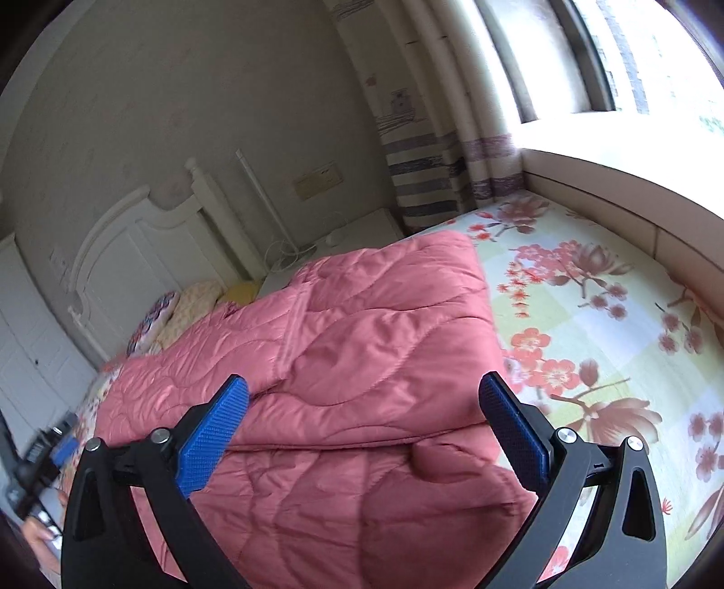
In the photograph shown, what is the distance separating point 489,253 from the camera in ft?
0.878

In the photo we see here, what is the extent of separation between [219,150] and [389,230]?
2.377 ft

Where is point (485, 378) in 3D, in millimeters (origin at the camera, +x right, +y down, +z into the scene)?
(49, 32, 101)

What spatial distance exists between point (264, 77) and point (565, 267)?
1.080 meters

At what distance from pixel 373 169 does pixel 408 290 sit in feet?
2.937

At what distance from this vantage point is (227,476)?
0.503 ft

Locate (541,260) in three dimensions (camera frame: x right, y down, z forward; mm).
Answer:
(167, -36, 220)

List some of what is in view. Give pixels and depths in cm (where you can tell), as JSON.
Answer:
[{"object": "striped curtain", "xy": [430, 172], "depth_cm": 64.5}, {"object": "white headboard", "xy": [135, 253], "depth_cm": 98.6}, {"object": "padded ledge", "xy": [634, 194]}, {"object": "white nightstand", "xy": [357, 231], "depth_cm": 93.4}, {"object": "floral bedsheet", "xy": [610, 326]}, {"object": "pink quilted garment", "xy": [362, 362], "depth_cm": 16.4}]

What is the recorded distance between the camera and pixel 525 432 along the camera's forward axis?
0.068 metres

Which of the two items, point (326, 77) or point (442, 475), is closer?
point (442, 475)

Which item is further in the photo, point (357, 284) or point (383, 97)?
point (383, 97)

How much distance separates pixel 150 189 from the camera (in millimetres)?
877

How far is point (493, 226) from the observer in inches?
11.97

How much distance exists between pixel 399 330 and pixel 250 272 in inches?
40.96

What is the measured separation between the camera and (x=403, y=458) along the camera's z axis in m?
0.121

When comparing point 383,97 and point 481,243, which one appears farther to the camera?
point 383,97

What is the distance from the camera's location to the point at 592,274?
17.5 centimetres

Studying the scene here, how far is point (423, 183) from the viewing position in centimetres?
67.2
